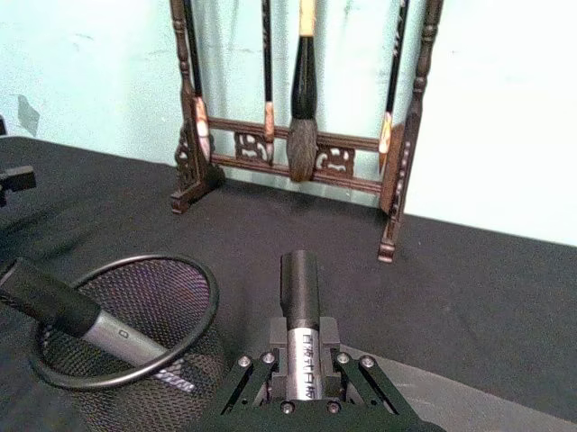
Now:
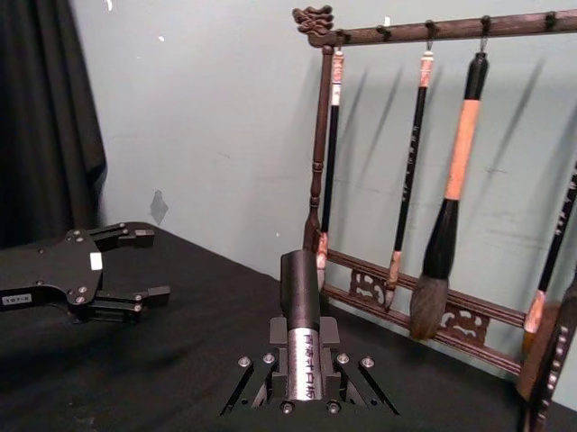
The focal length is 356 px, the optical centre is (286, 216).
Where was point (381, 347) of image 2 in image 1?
[275, 203]
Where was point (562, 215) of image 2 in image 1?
[397, 35]
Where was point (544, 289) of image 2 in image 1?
[390, 110]
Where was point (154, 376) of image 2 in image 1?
[51, 264]
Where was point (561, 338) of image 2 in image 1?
[405, 152]
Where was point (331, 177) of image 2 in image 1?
[193, 34]
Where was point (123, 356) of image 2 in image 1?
[14, 255]
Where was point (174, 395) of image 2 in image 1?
[75, 274]
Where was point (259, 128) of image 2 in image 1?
out of view
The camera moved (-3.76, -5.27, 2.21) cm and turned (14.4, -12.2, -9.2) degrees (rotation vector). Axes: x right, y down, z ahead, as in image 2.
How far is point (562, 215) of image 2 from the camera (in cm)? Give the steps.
In image 1: (397, 35)
Lens distortion: small
Corrected for the turn = (397, 35) rotated by (-14.4, 12.2, 9.2) degrees = (495, 150)
Shift in x = 495 - 562 = -67 px
Pixels from centre = 495 - 286 = 209 px
Depth = (focal length × move right - pixels from centre × move ahead) / shift = (356 × (-3.76) - 209 × 2.21) / (-67) = (-1338.56 - 461.89) / (-67) = -1800.45 / (-67) = 26.9 cm
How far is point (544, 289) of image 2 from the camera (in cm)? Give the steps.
In image 1: (390, 110)
Lens distortion: small
Corrected for the turn = (390, 110) rotated by (-14.4, 12.2, 9.2) degrees = (483, 222)
Shift in y = 222 - 289 = -67 px
Pixels from centre = 222 - 216 = 6 px
Depth = (focal length × move down - pixels from centre × move ahead) / shift = (356 × (-5.27) - 6 × 2.21) / (-67) = (-1876.12 - 13.26) / (-67) = -1889.38 / (-67) = 28.2 cm
